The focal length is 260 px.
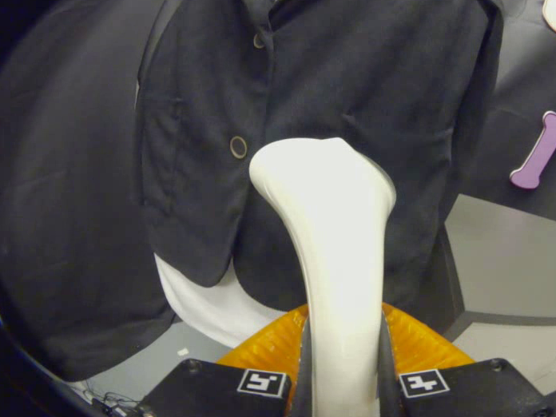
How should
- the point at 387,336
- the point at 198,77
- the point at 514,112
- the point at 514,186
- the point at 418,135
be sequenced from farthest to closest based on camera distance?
the point at 514,186
the point at 514,112
the point at 198,77
the point at 418,135
the point at 387,336

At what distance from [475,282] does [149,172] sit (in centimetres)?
35.8

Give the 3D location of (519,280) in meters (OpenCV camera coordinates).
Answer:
(0.214, 0.083, 0.148)

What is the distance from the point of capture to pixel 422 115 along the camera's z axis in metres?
0.167

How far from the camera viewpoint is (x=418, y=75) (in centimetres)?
15.3

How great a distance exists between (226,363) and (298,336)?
38 millimetres

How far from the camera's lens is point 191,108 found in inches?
9.14

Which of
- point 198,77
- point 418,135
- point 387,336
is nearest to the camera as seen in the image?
point 387,336

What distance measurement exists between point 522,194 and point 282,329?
85.8 cm

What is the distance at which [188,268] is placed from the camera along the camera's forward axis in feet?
0.936

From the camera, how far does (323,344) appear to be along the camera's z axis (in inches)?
3.97

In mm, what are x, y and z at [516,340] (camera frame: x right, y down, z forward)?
(193, 143, 119)

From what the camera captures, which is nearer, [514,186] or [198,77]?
[198,77]

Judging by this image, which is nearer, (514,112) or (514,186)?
(514,112)

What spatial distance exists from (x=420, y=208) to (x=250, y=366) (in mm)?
186

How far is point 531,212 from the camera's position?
0.533 meters

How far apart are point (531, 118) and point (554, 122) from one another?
96 mm

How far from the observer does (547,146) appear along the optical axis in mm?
412

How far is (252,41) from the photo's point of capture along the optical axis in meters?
0.191

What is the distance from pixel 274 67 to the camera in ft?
0.642

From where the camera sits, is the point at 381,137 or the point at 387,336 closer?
the point at 387,336

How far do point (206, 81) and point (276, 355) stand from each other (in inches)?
10.01

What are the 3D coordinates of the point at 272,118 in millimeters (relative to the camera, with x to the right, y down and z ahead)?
(-8, -85, 204)
